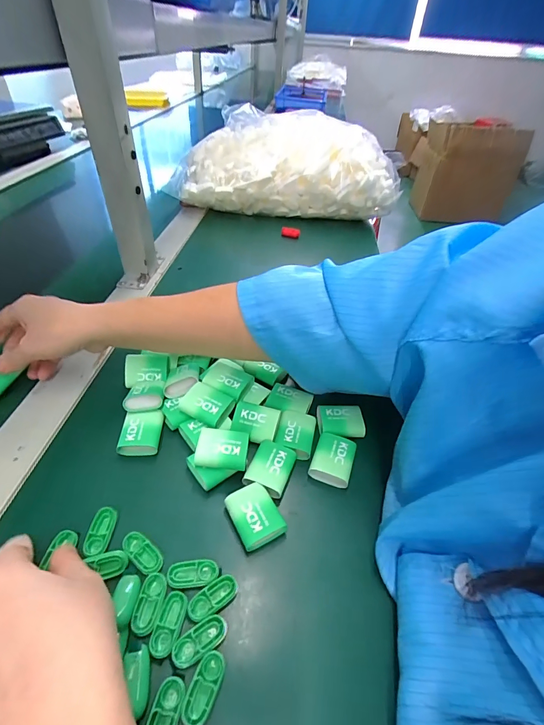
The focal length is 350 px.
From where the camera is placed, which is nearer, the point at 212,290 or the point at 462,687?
the point at 462,687

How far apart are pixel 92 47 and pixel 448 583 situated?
1.793 ft

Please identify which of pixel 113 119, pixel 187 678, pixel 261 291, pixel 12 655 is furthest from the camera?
pixel 113 119

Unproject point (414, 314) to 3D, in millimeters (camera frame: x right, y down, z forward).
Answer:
(94, -32, 236)

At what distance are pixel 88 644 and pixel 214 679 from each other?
0.303 ft

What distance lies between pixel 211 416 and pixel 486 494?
0.214m

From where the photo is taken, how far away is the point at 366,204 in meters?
0.702

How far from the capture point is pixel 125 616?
0.723ft

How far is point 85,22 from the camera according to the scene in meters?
0.333

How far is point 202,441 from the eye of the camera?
0.294 metres

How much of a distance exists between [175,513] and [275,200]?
2.015ft

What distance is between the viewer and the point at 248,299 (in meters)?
0.293

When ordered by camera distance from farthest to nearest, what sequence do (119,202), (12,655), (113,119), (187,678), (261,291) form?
(119,202), (113,119), (261,291), (187,678), (12,655)

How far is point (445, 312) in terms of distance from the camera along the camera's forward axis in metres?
0.213

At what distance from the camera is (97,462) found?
314 millimetres

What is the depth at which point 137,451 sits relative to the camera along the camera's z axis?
1.030 ft

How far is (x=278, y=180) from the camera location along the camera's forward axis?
67.9 cm

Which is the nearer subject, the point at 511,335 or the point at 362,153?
the point at 511,335

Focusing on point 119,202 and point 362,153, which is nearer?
point 119,202

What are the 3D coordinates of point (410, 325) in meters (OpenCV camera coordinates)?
(0.094, -0.025, 0.239)

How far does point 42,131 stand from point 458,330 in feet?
3.880

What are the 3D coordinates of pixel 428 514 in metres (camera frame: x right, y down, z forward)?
(0.101, 0.098, 0.228)

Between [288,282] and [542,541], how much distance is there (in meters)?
0.229
